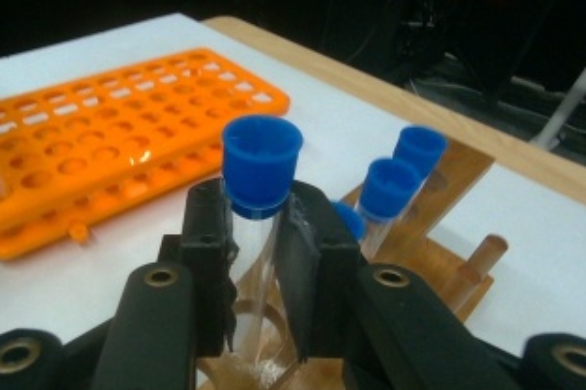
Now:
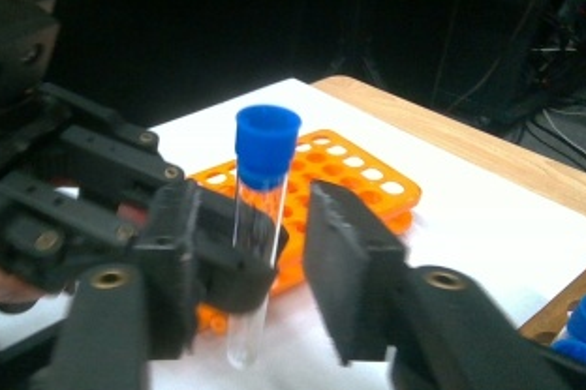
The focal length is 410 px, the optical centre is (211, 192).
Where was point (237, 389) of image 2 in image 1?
[99, 293]
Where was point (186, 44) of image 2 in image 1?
out of view
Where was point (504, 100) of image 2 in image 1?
[379, 67]
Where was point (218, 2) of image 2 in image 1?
out of view
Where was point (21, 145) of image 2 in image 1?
out of view
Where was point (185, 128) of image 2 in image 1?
[63, 52]
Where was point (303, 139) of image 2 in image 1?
[181, 57]
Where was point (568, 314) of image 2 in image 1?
hidden
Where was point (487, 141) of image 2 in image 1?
[355, 76]
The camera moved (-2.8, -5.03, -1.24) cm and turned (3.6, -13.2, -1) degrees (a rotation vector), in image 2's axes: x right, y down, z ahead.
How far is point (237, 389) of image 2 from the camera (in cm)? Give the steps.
In image 1: (99, 293)
Lens distortion: small
With the camera's turn undone = (99, 293) rotated by (-3.6, 13.2, 1) degrees = (193, 316)
Shift in y = 316 - 389 = -73 px
Pixels from centre = 316 - 192 = 124 px
Depth = (focal length × move down - pixels from centre × move ahead) / shift = (410 × (-5.03) - 124 × (-1.24)) / (-73) = (-2062.3 - (-153.76)) / (-73) = -1908.54 / (-73) = 26.1 cm
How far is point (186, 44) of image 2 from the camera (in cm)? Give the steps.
In image 1: out of view, so can't triangulate
Estimated depth ≈ 121.0 cm
